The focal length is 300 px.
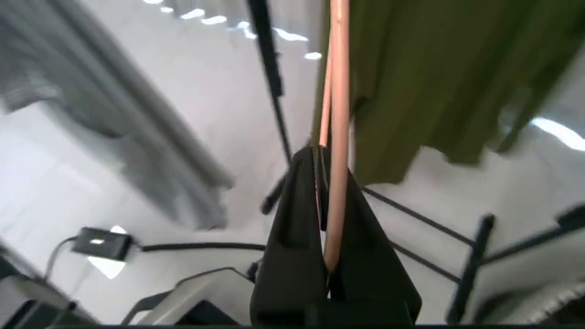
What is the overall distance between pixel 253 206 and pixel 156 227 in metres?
0.437

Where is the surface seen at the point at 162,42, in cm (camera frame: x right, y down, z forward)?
(-71.6, -69.2, 163.6)

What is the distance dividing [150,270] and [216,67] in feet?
3.258

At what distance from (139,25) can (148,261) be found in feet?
4.593

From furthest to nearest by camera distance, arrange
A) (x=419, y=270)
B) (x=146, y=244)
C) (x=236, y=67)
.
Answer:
(x=236, y=67) → (x=146, y=244) → (x=419, y=270)

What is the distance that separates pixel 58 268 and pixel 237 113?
94.4 centimetres

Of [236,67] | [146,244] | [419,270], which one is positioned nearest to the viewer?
[419,270]

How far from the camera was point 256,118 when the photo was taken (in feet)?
4.326

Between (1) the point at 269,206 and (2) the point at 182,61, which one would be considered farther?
(2) the point at 182,61

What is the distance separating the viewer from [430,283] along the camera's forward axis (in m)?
0.916

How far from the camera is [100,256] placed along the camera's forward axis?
1.119 m

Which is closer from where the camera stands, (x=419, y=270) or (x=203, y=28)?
(x=419, y=270)

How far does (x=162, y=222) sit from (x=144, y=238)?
92 millimetres

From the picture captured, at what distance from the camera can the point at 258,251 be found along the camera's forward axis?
1.089 m

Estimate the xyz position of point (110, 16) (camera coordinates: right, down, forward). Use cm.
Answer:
(-112.1, -93.0, 181.0)

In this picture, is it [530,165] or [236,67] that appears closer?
[530,165]

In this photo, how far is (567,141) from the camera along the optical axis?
1.106 m

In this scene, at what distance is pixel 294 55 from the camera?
147.7cm

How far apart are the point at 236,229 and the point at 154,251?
34.7 centimetres

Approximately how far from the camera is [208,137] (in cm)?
129.7

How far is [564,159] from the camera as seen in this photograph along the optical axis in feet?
3.553

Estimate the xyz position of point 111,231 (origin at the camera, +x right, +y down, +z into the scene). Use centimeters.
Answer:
(-72.1, 26.5, 117.7)

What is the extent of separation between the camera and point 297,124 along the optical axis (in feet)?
4.206
